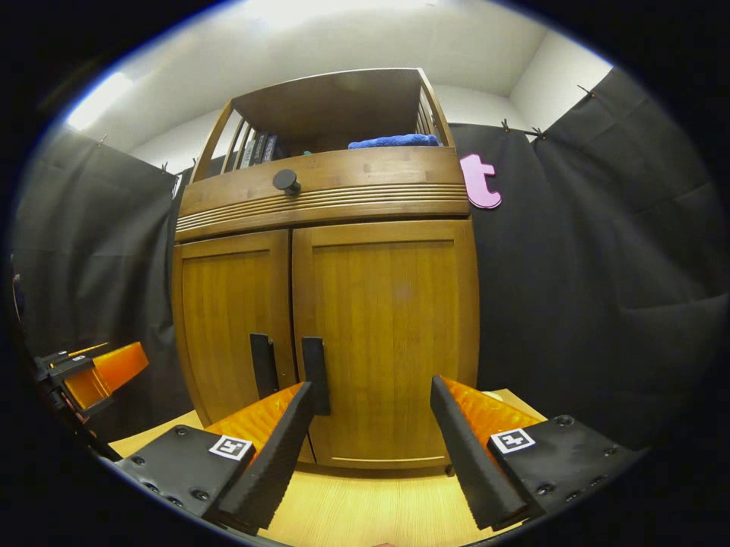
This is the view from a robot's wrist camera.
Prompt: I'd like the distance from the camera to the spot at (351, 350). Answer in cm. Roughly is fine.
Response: about 36 centimeters

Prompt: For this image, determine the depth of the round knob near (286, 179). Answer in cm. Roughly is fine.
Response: about 35 centimeters

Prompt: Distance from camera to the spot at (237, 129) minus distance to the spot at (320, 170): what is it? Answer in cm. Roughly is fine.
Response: about 20 centimeters

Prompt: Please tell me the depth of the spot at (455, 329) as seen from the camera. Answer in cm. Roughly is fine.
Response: about 34 centimeters

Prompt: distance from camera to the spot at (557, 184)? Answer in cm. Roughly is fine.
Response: about 82 centimeters

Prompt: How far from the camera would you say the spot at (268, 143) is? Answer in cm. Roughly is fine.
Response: about 63 centimeters

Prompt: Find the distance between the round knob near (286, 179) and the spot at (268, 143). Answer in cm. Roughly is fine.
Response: about 45 centimeters

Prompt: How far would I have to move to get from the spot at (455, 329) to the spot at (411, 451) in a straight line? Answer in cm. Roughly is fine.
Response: about 29 centimeters

